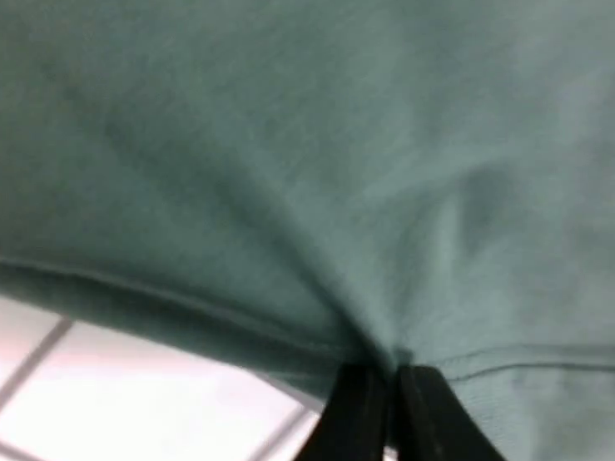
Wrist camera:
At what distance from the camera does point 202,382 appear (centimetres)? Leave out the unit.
14.1

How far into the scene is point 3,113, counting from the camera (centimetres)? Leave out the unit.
11.2

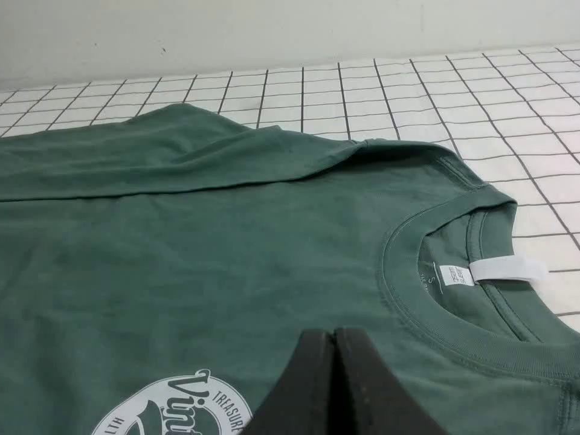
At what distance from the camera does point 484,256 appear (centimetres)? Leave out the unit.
36.1

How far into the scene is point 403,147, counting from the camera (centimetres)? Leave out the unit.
47.8

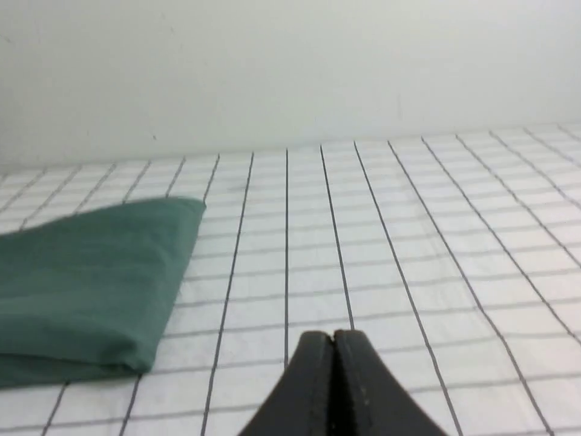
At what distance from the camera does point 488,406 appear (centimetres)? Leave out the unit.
31.3

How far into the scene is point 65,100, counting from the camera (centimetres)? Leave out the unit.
75.3

